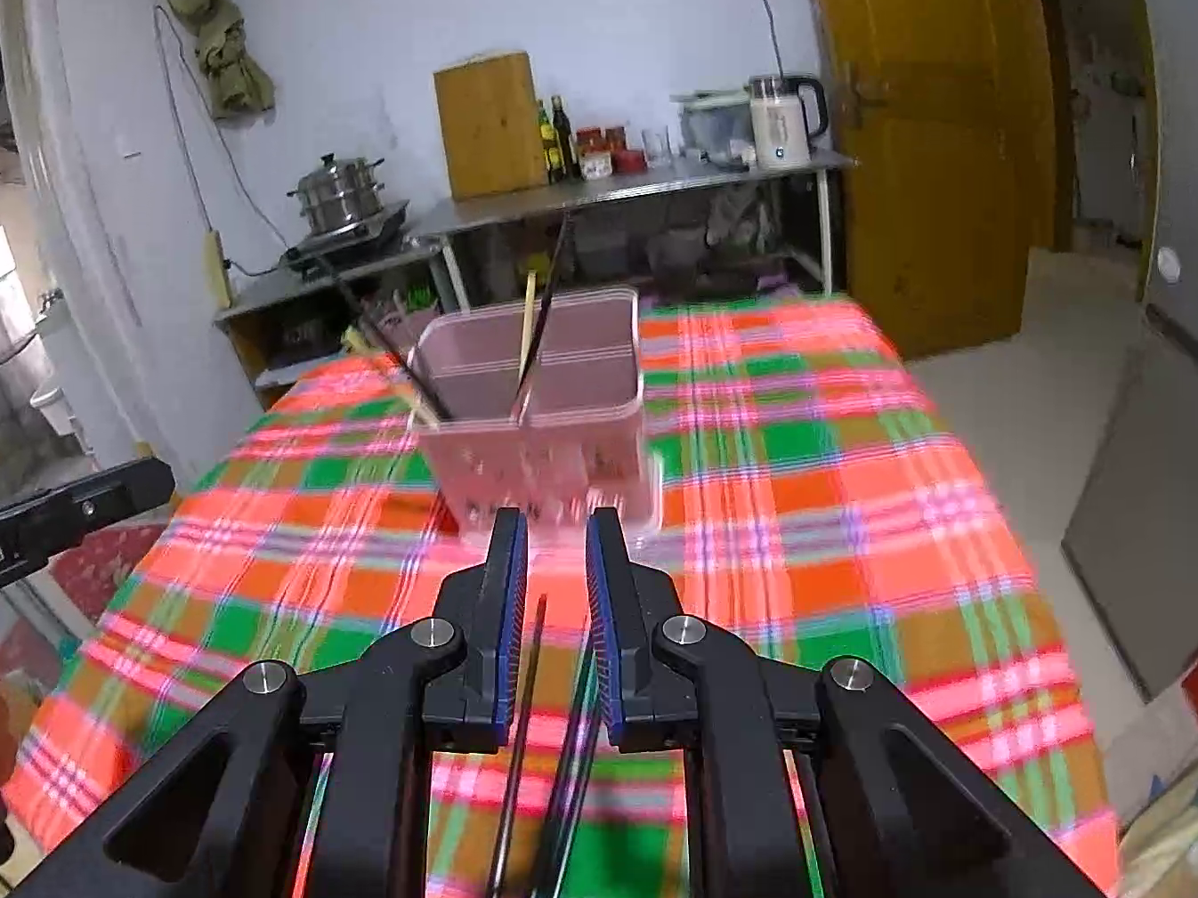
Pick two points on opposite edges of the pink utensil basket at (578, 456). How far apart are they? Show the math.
Actual size ≈ 14.0 cm
Edges: (416, 433), (643, 405)
Apparent size = √((643 − 416)² + (433 − 405)²) = 229 px
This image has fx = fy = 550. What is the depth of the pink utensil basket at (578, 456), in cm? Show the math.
Distance from the camera = focal length × actual size ÷ apparent size = 550 × 14.0 ÷ 229 = 33.6 cm
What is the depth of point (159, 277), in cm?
119.1
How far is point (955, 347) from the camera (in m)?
1.569
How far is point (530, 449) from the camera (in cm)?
32.7
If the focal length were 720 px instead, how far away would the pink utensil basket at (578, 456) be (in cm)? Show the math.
Distance from the camera = focal length × actual size ÷ apparent size = 720 × 14.0 ÷ 229 = 44.0 cm
